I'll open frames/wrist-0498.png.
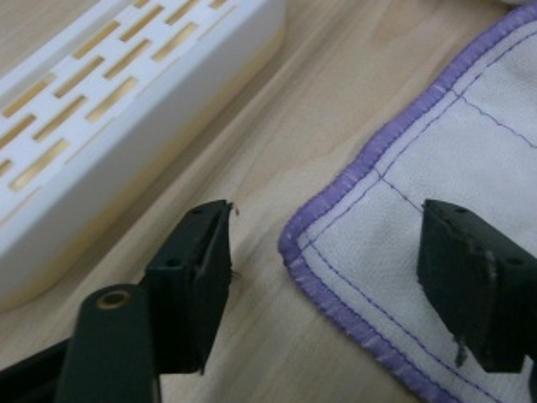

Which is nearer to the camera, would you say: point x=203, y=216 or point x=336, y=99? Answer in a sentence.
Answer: Point x=203, y=216 sits closer.
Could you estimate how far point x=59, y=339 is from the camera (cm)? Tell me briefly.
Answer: 11.4 cm from the camera.
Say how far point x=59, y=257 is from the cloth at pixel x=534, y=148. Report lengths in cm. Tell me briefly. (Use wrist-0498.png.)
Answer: Roughly 14.8 cm.
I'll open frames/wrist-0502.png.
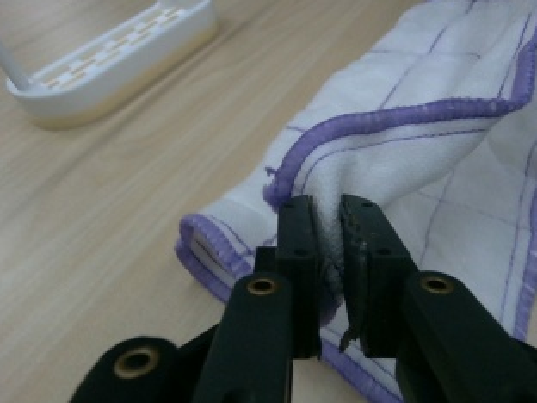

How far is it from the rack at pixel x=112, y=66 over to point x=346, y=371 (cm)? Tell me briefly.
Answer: About 22.4 cm, straight-line.
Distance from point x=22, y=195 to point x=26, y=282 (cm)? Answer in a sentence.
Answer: It's about 6.1 cm.
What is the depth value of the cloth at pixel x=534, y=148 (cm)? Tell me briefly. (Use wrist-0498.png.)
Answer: Around 10.9 cm.
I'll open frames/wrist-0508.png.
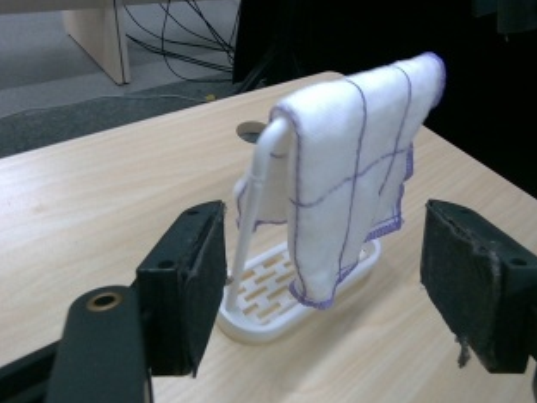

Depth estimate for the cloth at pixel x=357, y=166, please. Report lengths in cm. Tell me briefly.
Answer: 20.1 cm.
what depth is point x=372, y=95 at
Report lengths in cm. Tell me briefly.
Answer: 18.5 cm, roughly.
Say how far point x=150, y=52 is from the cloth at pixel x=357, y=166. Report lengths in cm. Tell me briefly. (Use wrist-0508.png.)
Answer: Best guess: 194.0 cm.
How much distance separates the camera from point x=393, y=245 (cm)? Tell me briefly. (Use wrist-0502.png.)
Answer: 7.7 cm, roughly.
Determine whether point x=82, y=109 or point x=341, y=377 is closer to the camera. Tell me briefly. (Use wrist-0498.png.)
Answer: Point x=341, y=377, I think.
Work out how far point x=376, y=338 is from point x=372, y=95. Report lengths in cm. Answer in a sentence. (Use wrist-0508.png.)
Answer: The distance is about 21.2 cm.
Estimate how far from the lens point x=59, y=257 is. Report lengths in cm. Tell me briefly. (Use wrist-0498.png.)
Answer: 11.5 cm, roughly.
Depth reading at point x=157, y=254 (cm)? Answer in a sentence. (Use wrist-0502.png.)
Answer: I'd estimate 17.3 cm.
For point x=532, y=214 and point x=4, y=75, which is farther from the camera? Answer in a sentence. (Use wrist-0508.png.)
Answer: Point x=4, y=75 is further.
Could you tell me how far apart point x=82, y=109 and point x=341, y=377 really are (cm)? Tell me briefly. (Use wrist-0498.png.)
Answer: ~12.0 cm
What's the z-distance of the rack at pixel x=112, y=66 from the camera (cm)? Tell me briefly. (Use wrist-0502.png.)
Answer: Estimated at 24.2 cm.
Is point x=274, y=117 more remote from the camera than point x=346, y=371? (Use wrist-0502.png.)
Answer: yes
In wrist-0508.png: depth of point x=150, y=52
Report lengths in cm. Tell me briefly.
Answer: Around 188.9 cm.
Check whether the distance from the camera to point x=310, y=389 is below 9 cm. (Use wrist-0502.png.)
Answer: no
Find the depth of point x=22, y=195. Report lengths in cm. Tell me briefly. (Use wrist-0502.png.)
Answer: Roughly 21.2 cm.
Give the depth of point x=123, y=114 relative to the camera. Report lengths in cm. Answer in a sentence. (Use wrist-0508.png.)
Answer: The camera is 151.0 cm from point x=123, y=114.
